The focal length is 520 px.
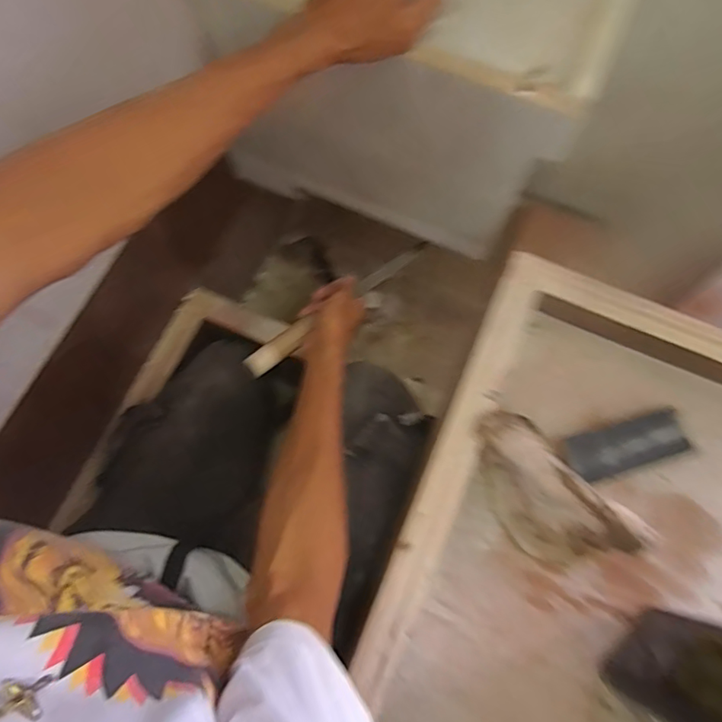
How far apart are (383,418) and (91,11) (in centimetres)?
42.0

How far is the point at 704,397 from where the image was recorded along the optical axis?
0.530 metres

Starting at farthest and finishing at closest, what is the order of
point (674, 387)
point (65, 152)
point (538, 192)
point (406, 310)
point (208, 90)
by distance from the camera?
1. point (538, 192)
2. point (406, 310)
3. point (674, 387)
4. point (208, 90)
5. point (65, 152)

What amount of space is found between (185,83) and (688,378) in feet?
1.756

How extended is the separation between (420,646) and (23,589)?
320mm

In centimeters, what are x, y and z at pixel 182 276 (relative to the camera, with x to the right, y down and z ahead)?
(-26.2, -12.4, 75.7)

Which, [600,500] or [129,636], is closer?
[129,636]

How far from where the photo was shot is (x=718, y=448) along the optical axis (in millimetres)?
521

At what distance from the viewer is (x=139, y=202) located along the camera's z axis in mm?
343

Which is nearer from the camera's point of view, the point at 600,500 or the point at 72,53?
the point at 72,53

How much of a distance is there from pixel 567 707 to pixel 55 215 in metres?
0.546

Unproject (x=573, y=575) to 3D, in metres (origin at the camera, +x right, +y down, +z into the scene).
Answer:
(0.199, 0.201, 0.484)

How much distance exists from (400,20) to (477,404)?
329 mm

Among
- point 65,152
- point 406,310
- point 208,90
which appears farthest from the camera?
point 406,310

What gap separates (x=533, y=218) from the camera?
108.0 cm

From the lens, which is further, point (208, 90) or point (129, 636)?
point (208, 90)

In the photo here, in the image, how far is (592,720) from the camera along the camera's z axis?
44.5 centimetres

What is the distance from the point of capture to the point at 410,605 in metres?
0.433

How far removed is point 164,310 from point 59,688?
55.4cm

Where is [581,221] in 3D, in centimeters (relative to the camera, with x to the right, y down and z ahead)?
(44.4, -28.2, 104.2)

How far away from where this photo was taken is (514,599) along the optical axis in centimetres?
47.5

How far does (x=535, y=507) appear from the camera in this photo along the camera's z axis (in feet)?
1.556

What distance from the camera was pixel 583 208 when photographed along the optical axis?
1.031 meters
